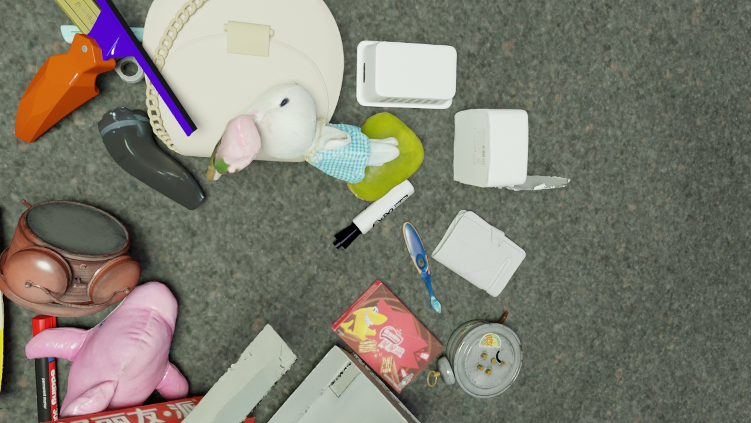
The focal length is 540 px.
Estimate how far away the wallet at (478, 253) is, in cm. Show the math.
Opposite edges: (447, 229), (513, 274)
True span across the line of sight ≈ 11.0 cm
Span in pixels = sqrt((513 - 447)^2 + (274 - 229)^2) = 80 px
Depth = focal length * true span / span in pixels = 540 * 11.0 / 80 = 74.2 cm
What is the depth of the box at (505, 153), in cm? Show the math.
Opposite edges: (453, 178), (568, 179)
True span across the line of sight ≈ 14.8 cm
Span in pixels = sqrt((568 - 453)^2 + (179 - 178)^2) = 115 px
Depth = focal length * true span / span in pixels = 540 * 14.8 / 115 = 69.5 cm
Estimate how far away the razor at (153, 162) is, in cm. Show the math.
Opposite edges: (113, 108), (190, 209)
True span across the line of sight ≈ 14.6 cm
Span in pixels = sqrt((190 - 113)^2 + (209 - 108)^2) = 127 px
Depth = focal length * true span / span in pixels = 540 * 14.6 / 127 = 62.1 cm
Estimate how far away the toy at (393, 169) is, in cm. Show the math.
Opposite edges: (348, 187), (411, 130)
True span across the line of sight ≈ 10.8 cm
Span in pixels = sqrt((411 - 348)^2 + (187 - 130)^2) = 85 px
Depth = focal length * true span / span in pixels = 540 * 10.8 / 85 = 68.6 cm
